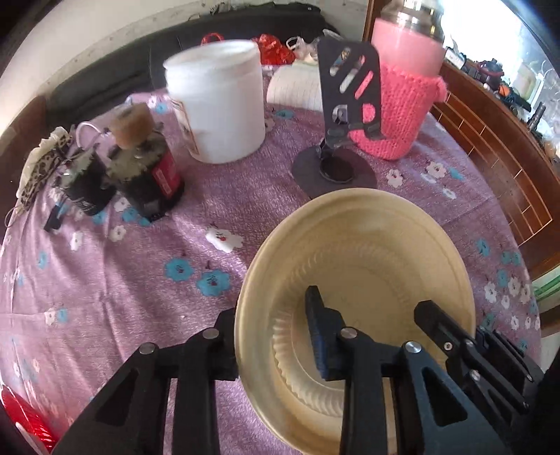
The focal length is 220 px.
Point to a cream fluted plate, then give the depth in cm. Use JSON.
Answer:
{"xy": [368, 252], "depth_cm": 13.0}

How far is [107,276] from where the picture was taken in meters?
0.137

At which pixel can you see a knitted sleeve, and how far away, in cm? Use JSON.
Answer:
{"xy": [403, 95], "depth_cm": 12.7}

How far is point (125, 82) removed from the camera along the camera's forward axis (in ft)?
2.260

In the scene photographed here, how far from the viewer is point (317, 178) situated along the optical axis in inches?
7.22

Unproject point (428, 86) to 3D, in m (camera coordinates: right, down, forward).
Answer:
(0.124, -0.123, 0.112)

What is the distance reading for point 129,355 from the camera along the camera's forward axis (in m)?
0.111

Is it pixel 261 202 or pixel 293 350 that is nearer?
pixel 293 350

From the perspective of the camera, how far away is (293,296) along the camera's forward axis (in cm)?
11.6

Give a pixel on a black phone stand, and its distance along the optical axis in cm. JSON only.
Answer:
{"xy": [347, 116], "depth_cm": 13.3}

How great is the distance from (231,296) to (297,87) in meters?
0.265

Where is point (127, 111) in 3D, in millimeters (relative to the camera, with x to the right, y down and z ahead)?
(-105, -86, 102)

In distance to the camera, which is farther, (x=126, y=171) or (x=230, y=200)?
(x=230, y=200)

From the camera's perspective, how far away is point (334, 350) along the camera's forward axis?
7.1cm

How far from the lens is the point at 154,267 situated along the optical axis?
0.143 meters

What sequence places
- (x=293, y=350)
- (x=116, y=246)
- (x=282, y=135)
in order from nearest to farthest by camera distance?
1. (x=293, y=350)
2. (x=116, y=246)
3. (x=282, y=135)

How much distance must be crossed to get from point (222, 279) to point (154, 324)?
62 mm

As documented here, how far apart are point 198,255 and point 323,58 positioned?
0.160 meters

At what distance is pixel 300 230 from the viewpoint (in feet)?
0.343

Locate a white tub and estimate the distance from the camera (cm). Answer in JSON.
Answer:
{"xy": [217, 102], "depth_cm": 13.6}
